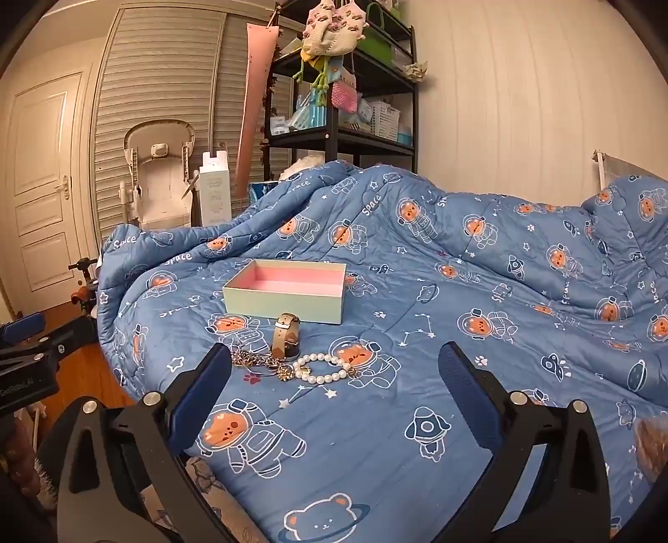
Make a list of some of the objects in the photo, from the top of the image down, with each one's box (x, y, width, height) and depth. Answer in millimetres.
- black metal shelf: [271, 49, 144, 47], 1193 mm
- pink knitted bag: [331, 67, 27, 46], 859 mm
- white plastic basket: [369, 101, 31, 41], 1215 mm
- beige high chair: [124, 119, 71, 111], 1157 mm
- black metal shelf: [268, 126, 146, 30], 1061 mm
- white box: [197, 150, 35, 76], 814 mm
- blue quilt: [98, 162, 570, 381], 585 mm
- green pink open box: [223, 259, 123, 65], 504 mm
- brown wrist watch: [271, 313, 29, 47], 308 mm
- white pearl bracelet: [293, 353, 65, 32], 292 mm

